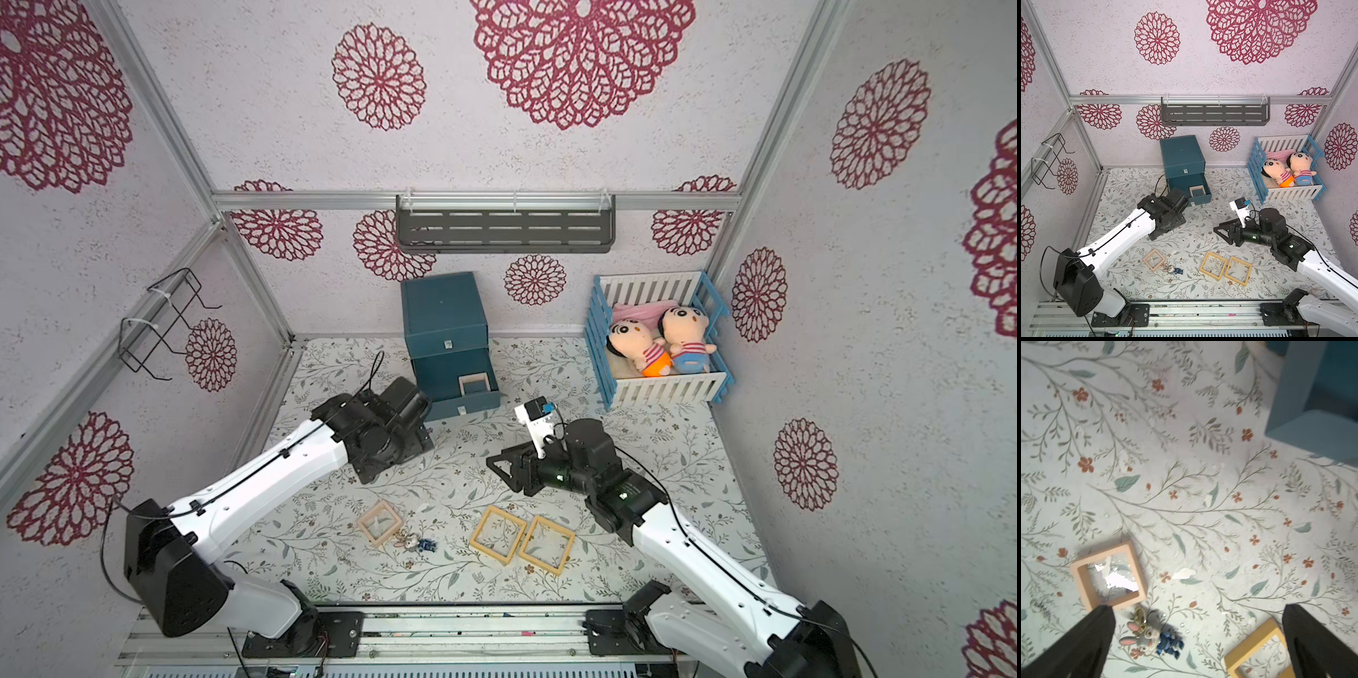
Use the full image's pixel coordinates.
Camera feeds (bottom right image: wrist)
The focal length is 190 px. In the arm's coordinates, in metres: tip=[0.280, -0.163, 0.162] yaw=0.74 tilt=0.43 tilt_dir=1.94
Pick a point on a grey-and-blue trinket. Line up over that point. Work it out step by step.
Grey-and-blue trinket: at (1150, 635)
Going straight down, the gripper lands at: (1185, 540)
Offset right in the picture ≈ -0.043 m
Offset up in the picture ≈ -0.102 m
Picture right, in the arm's axes = (cos(yaw), sin(yaw)) = (cos(0.74), sin(0.74)) = (0.738, 0.674)
Picture up, in the arm's axes = (-sin(yaw), cos(yaw)) = (-0.674, 0.738)
Move = offset right * picture right + offset up * picture up = -0.043 * (0.738, 0.674) + (-0.102) * (-0.674, 0.738) = (0.037, -0.104) m
Target = tip + move = (0.280, -0.163) + (0.037, -0.104) = (0.317, -0.267) m
Length of the move = sqrt(0.037^2 + (-0.104)^2) = 0.110 m
Lined up to begin with (within 0.02 m)? 0.110 >= 0.02, so no
